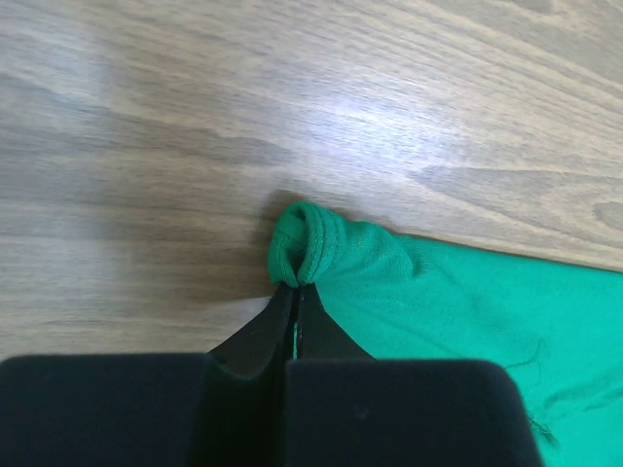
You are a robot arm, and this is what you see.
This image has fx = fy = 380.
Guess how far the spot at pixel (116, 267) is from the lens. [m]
The distance between the lens and the spot at pixel (116, 267) is 0.124 meters.
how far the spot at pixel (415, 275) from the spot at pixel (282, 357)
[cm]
The spot at pixel (282, 357) lies at a distance from the spot at pixel (415, 275) of about 10.4 centimeters.
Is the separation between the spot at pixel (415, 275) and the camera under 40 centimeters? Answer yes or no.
Yes.
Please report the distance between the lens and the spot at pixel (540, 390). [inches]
The spot at pixel (540, 390) appears at a camera distance of 10.0 inches.
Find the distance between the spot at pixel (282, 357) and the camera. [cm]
The spot at pixel (282, 357) is at a depth of 7.9 centimeters.
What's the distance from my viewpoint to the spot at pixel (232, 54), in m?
The camera sees the spot at pixel (232, 54) at a depth of 0.112 meters.
